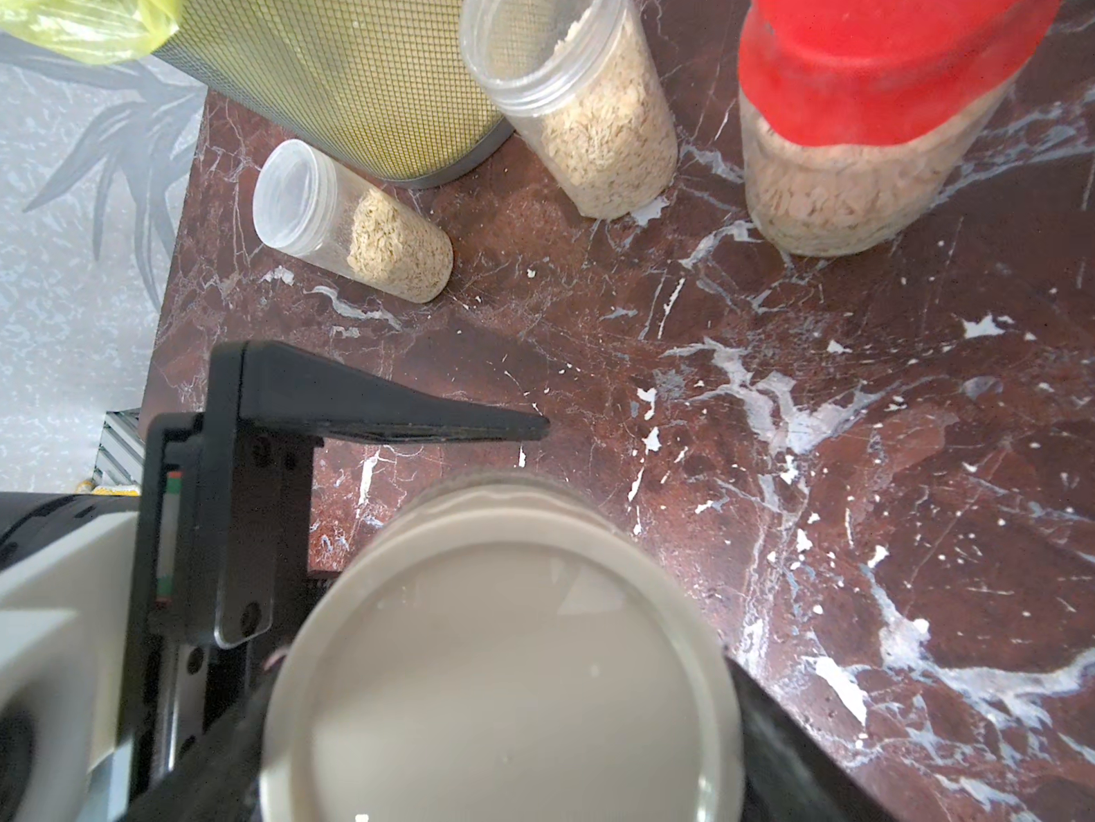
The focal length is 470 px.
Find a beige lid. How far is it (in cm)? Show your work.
Location: (504, 678)
Opposite edges: (290, 652), (720, 652)
Apparent span = 720 - 290 = 430 px
Actual span ≈ 7.1 cm
Depth = focal length · actual span / apparent span = 470 · 7.1 / 430 = 7.8 cm
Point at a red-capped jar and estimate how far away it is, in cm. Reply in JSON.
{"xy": [873, 75], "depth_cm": 11.5}
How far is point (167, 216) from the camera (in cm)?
61.0
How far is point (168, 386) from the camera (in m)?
0.546
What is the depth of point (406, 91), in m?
0.264
